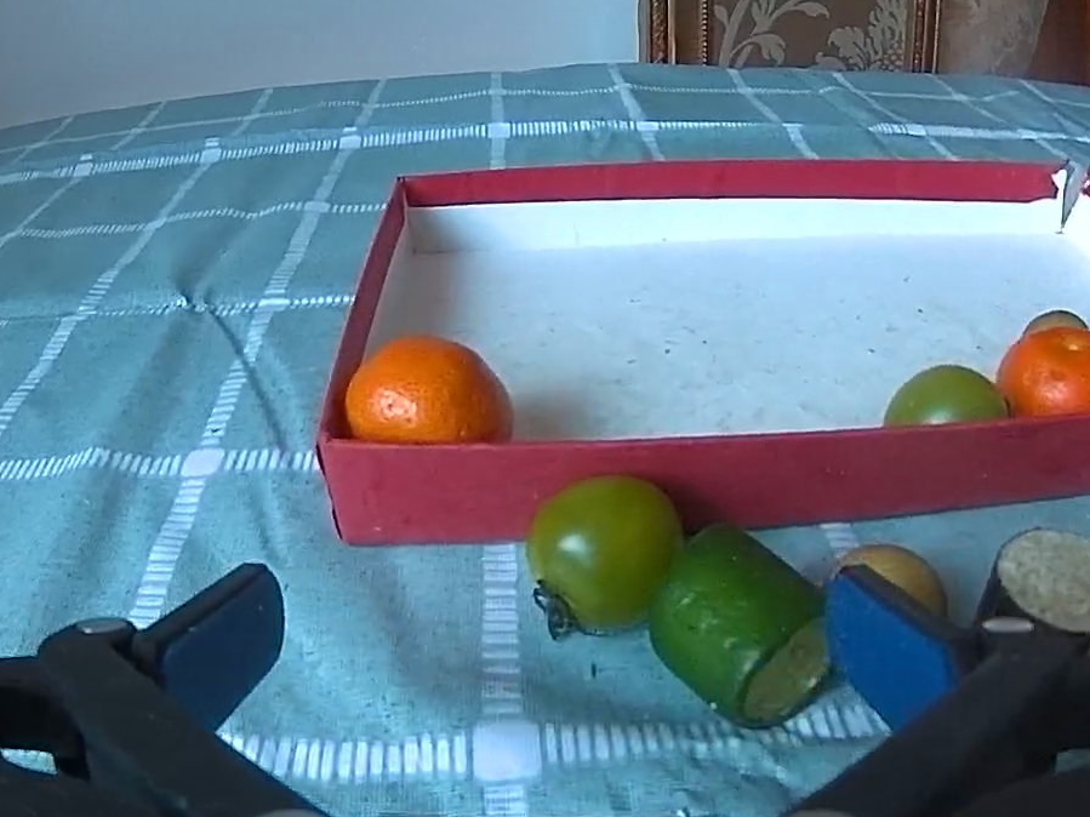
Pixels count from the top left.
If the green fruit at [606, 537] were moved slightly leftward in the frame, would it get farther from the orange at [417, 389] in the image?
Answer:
no
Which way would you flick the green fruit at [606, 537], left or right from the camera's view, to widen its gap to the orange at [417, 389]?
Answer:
right
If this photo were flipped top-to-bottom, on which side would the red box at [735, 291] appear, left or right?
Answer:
right
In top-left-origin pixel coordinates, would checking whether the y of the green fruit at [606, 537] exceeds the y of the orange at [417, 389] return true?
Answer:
yes
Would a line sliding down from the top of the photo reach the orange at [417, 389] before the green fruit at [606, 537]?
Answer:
yes
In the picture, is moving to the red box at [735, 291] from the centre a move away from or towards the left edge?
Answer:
away from
